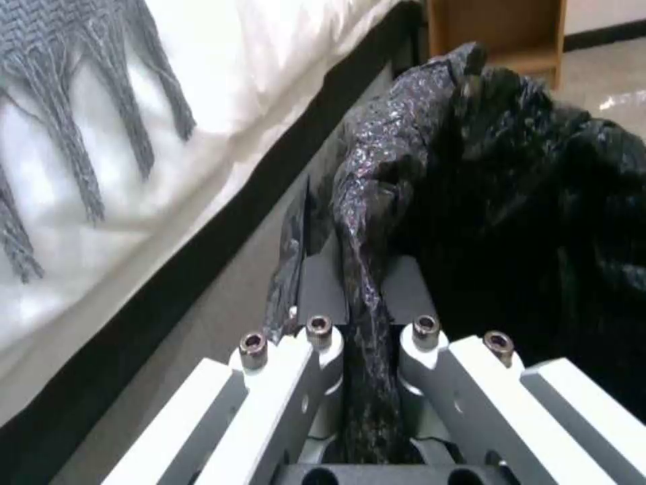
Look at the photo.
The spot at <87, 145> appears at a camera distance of 258 mm.
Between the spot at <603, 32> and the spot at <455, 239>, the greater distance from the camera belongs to the spot at <603, 32>.
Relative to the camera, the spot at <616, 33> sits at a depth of 1185 mm.
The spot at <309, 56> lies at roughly 526 mm from the camera.
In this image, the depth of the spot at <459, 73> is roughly 133 mm.
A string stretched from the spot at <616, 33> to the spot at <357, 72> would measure 1072 mm.
